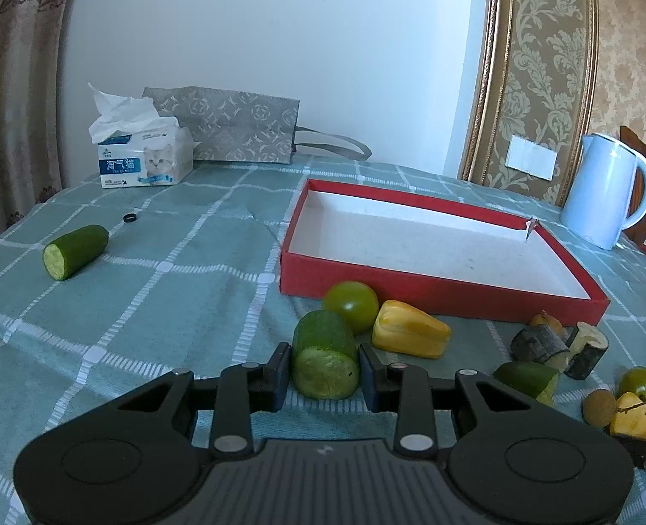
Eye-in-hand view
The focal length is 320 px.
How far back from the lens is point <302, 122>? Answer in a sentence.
From the viewpoint of this photo, point <302, 122> is 30.5 in away.

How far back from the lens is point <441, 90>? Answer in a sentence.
From the viewpoint of this photo, point <441, 90> is 28.4 in away.

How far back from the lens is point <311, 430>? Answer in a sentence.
From the viewpoint of this photo, point <311, 430> is 5.4 in away.

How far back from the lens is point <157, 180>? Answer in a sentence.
From the viewpoint of this photo, point <157, 180> is 15.7 in away.

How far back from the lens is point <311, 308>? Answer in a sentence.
From the viewpoint of this photo, point <311, 308> is 8.5 in away.

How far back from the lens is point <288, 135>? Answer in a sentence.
From the viewpoint of this photo, point <288, 135> is 20.4 in away.

